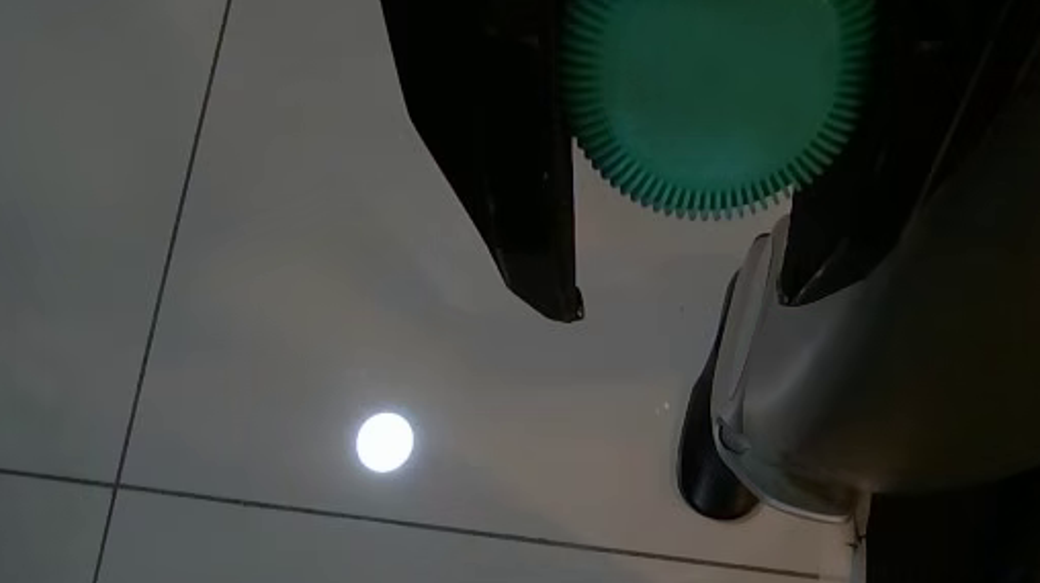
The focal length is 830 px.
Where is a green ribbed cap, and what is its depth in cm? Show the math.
Position in the image: (719, 56)
Opposite edges: (564, 63), (869, 63)
Span in pixels = 869 - 564 = 305 px
Actual span: about 2.8 cm
Distance from the camera = focal length * actual span / span in pixels = 830 * 2.8 / 305 = 7.6 cm
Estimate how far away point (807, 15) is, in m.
0.074
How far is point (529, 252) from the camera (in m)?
0.094
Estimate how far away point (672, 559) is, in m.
0.629
